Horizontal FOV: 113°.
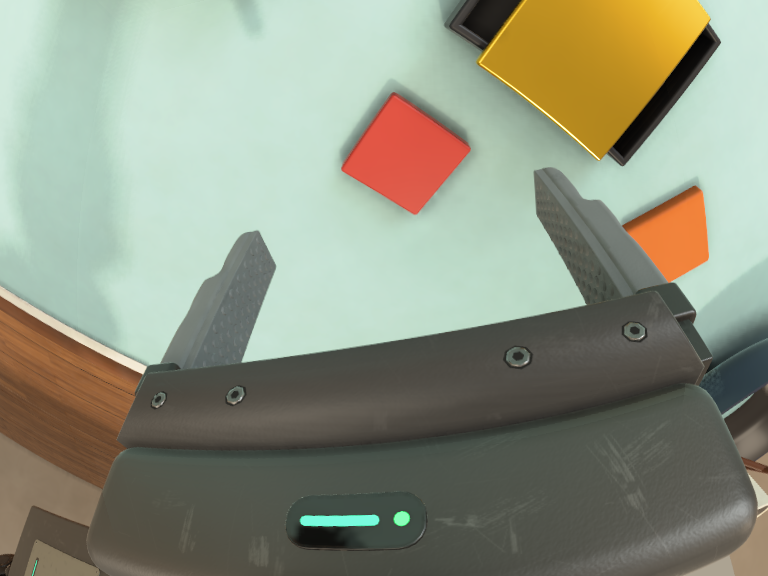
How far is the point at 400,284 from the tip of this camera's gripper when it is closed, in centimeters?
13.7

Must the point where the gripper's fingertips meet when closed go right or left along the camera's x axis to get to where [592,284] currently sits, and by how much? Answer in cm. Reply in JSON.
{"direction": "right", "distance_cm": 5.2}

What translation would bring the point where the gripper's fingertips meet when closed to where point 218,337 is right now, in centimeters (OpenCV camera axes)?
(-5.6, 4.2, -3.7)

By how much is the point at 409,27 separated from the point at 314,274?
178mm

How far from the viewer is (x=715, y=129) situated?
0.189m

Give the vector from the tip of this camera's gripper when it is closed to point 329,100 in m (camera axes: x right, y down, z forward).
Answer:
(-0.035, -0.079, 0.051)

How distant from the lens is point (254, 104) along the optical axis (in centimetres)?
20.2

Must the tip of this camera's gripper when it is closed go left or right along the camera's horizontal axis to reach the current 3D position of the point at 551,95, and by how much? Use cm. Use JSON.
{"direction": "right", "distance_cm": 7.9}

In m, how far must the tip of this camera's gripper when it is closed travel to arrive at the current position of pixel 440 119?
0.094

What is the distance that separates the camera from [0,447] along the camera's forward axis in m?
2.613

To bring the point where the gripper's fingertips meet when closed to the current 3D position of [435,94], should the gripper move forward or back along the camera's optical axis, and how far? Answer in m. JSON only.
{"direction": "forward", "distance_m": 0.048}

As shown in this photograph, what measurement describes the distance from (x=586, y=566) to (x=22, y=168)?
392mm

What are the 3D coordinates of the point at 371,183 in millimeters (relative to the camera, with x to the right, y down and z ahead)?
(-7, -61, 224)

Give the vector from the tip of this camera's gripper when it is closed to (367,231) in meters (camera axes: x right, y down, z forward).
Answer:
(-0.016, -0.011, 0.107)

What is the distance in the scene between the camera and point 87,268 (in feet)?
0.918

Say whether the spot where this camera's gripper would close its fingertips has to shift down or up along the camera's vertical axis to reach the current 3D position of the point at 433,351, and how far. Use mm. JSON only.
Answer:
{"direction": "down", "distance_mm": 37}

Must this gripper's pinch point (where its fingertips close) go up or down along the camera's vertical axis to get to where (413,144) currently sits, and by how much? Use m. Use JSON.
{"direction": "up", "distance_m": 0.053}

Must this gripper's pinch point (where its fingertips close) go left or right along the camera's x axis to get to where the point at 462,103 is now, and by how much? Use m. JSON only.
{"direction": "right", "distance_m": 0.040}

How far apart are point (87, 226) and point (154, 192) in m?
0.084

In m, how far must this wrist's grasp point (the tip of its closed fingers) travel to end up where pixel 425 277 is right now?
0.134
